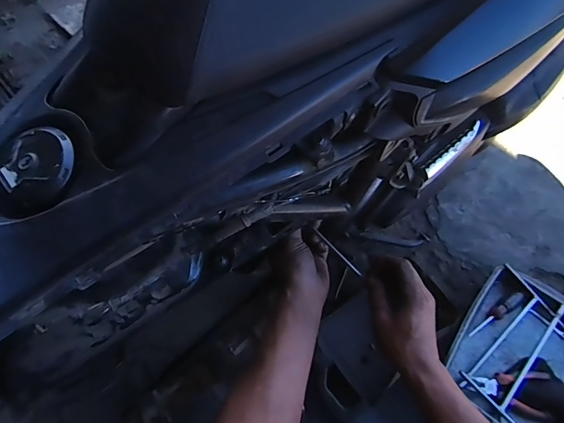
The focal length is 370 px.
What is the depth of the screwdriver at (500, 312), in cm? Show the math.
Opposite edges: (468, 334), (525, 295)
Actual size across the line of sight ≈ 15.4 cm
Size in pixels = sqrt((525 - 468)^2 + (334 - 295)^2) = 69 px
Distance = focal length * actual size / size in pixels = 370 * 15.4 / 69 = 82.6 cm
